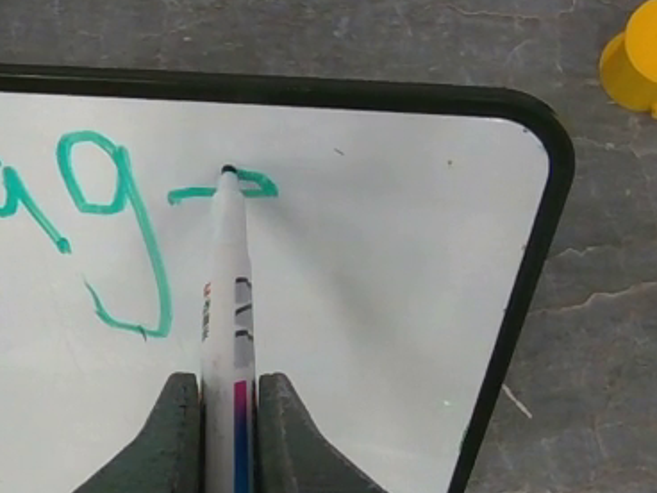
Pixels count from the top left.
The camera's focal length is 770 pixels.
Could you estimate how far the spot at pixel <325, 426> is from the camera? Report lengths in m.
Somewhere near 0.250 m.
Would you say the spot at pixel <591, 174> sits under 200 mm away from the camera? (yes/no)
no
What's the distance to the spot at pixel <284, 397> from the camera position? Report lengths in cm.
I'd estimate 12.6 cm.
